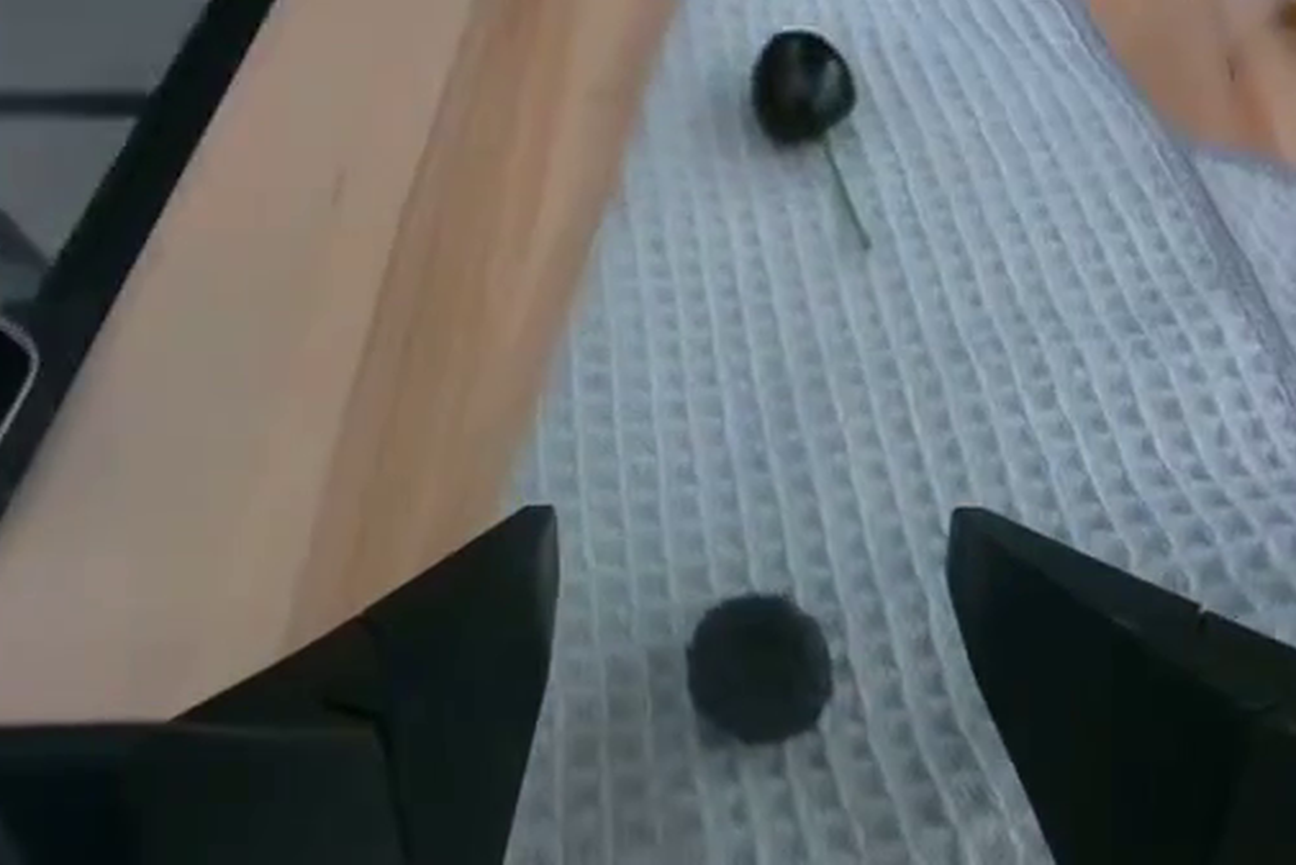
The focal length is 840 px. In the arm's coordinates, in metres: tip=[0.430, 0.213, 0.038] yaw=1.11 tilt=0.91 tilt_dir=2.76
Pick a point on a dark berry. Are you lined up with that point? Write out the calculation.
Dark berry: at (758, 668)
Spot straight below the gripper: (780, 595)
Gap right in the picture ≈ -0.004 m
Gap up in the picture ≈ -0.011 m
Picture right, in the arm's axes = (cos(yaw), sin(yaw)) = (cos(1.11), sin(1.11)) = (0.445, 0.896)
Picture up, in the arm's axes = (-sin(yaw), cos(yaw)) = (-0.896, 0.445)
Move = gap right × picture right + gap up × picture up = -0.004 × (0.445, 0.896) + (-0.011) × (-0.896, 0.445) = (0.008, -0.008) m
New position = tip + move = (0.430, 0.213) + (0.008, -0.008) = (0.438, 0.205) m
Distance to move = √(0.008² + (-0.008)²) = 0.011 m
Lined up (within 0.02 m)? 0.011 < 0.02, so yes
